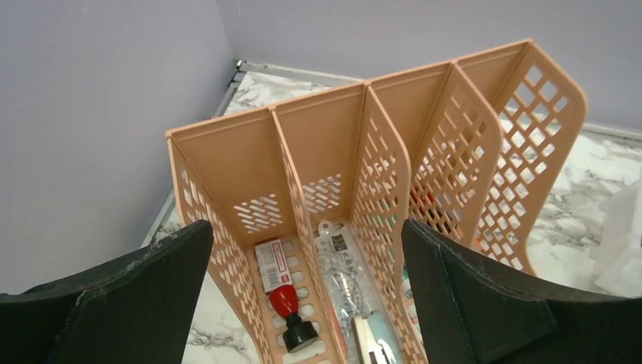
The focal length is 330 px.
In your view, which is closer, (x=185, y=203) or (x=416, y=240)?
(x=416, y=240)

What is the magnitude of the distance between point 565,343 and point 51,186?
18.03 inches

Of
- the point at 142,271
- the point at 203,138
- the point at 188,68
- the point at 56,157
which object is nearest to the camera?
the point at 142,271

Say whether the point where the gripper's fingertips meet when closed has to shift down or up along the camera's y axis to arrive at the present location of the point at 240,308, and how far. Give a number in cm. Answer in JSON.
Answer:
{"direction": "down", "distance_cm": 9.5}

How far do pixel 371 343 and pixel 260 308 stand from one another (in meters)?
0.15

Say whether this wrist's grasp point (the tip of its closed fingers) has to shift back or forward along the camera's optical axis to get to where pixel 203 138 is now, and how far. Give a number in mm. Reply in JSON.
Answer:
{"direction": "forward", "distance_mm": 113}

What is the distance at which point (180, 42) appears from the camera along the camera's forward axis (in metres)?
0.51

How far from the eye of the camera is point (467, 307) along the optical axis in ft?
0.28

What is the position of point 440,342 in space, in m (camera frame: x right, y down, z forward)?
(0.037, 0.050, 0.104)

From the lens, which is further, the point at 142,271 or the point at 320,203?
the point at 320,203

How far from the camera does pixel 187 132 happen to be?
25.2cm

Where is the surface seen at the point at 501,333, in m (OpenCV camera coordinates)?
(0.038, 0.032, 0.070)

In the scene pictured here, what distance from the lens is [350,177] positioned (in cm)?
39.6

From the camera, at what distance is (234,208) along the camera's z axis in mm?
368

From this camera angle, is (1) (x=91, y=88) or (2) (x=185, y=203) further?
(1) (x=91, y=88)

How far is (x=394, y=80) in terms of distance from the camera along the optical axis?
276mm

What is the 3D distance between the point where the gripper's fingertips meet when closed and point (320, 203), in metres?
0.29

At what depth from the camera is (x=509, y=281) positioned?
78 mm

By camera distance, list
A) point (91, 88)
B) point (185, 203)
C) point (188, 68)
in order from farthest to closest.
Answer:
point (188, 68)
point (91, 88)
point (185, 203)

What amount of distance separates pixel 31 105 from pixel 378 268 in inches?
16.38

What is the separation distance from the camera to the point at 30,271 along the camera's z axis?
1.167ft

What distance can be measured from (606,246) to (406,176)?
40.5 cm

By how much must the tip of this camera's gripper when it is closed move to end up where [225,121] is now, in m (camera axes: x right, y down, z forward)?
(-0.070, -0.069, 0.108)

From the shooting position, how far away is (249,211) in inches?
15.20

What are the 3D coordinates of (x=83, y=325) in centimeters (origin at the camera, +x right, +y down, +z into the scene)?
(-5.0, 2.9, 6.7)

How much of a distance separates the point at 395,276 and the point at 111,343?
0.31 m

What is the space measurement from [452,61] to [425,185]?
157mm
